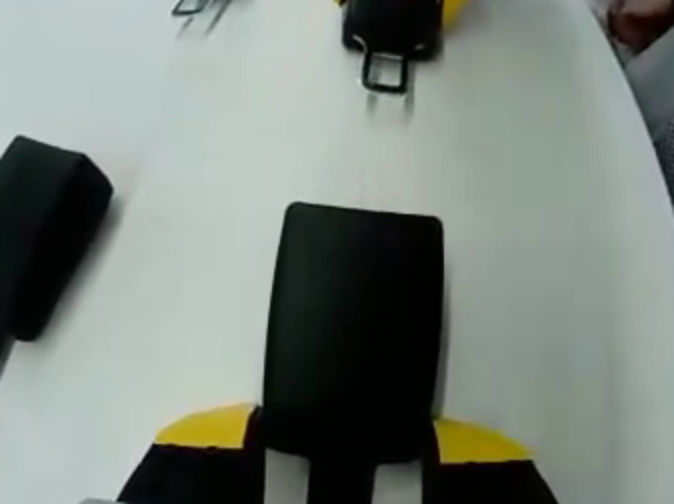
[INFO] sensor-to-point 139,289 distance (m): 0.149
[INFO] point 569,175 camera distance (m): 0.177
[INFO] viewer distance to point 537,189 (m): 0.173
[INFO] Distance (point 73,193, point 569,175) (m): 0.216
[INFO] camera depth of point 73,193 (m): 0.138
